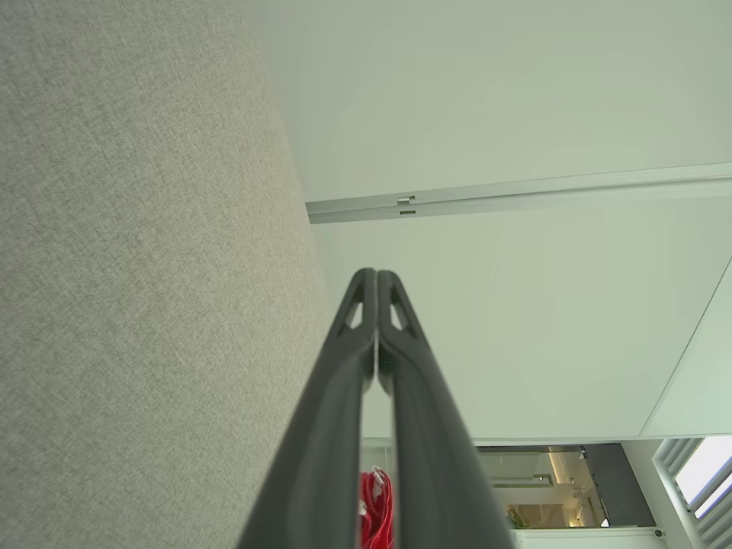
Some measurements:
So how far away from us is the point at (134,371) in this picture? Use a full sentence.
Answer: From where the picture was taken, the point at (134,371) is about 161 mm away.
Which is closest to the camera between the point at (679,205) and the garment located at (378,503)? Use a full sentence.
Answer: Of the two, the point at (679,205) and the garment located at (378,503), the one nearest the camera is the garment located at (378,503).
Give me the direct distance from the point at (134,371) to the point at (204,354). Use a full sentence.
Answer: The real-world distance between the point at (134,371) and the point at (204,354) is approximately 45 mm.
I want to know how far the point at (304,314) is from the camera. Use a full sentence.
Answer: Measured from the camera, the point at (304,314) is 343 mm away.
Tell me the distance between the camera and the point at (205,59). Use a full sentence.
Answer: Looking through the camera, the point at (205,59) is about 205 mm away.
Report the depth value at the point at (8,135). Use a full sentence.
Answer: Along the camera's viewing axis, the point at (8,135) is 110 mm out.
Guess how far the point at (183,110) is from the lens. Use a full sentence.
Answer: The distance between the lens and the point at (183,110) is 186 mm.
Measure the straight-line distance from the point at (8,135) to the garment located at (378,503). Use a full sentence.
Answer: The garment located at (378,503) lies at a distance from the point at (8,135) of about 563 mm.
